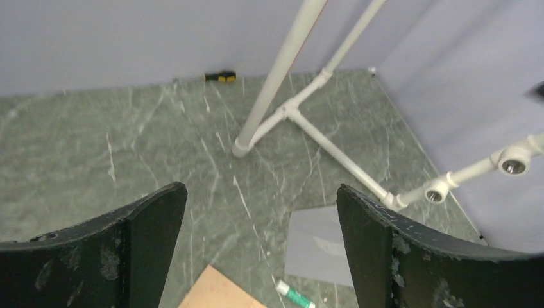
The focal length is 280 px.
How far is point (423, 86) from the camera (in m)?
0.868
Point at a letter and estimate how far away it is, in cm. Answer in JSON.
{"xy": [217, 295], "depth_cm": 47.8}
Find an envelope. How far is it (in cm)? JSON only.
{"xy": [319, 246], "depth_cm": 58.7}
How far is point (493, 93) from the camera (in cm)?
71.2
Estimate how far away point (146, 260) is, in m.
0.104
